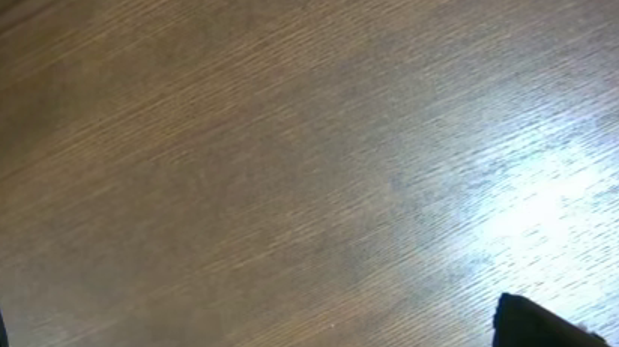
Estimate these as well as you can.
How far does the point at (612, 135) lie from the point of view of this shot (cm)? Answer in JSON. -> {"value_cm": 30.1}
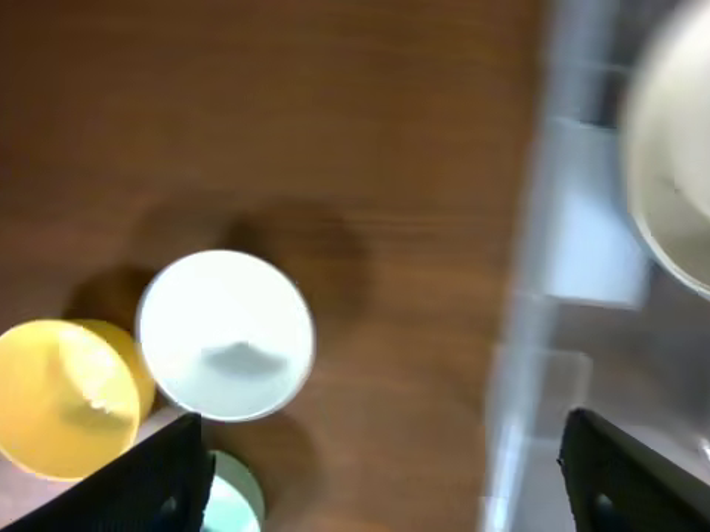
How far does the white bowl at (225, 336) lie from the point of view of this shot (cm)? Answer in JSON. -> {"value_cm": 37.9}
